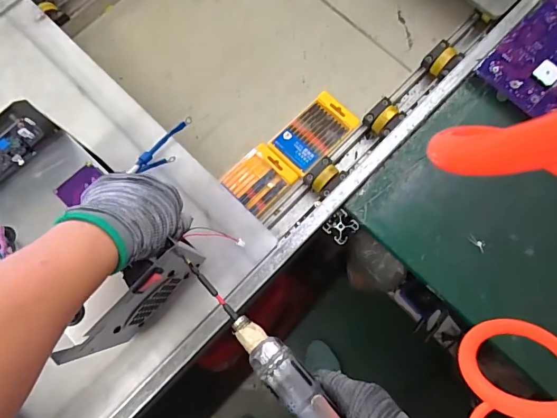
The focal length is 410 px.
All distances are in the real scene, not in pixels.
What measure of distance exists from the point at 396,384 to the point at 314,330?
0.915ft

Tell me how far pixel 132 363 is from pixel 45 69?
1.568 ft

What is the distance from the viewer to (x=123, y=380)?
0.538 metres

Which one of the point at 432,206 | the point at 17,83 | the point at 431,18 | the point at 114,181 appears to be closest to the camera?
the point at 114,181

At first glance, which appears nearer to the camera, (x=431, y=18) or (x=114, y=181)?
(x=114, y=181)

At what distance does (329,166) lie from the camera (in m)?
0.619

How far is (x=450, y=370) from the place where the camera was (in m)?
1.122

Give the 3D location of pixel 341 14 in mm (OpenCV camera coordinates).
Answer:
(119, -369, 770)

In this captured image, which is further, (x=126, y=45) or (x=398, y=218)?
(x=126, y=45)

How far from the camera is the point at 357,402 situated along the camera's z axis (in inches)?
14.51

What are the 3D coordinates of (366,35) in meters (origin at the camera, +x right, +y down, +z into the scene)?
(0.162, -0.319, 0.750)

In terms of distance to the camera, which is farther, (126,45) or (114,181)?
(126,45)

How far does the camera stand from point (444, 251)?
1.887 ft

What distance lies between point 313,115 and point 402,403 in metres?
0.917

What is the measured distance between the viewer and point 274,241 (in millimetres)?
583

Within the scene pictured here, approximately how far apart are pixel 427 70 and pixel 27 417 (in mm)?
774

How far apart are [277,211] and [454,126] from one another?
1.033ft

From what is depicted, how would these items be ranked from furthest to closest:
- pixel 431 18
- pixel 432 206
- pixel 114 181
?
1. pixel 431 18
2. pixel 432 206
3. pixel 114 181

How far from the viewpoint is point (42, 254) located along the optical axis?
294 millimetres

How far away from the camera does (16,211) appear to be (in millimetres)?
495

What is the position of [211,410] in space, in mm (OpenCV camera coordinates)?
(-198, 591, 1195)

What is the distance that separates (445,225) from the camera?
0.583m

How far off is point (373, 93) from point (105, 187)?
1.612ft
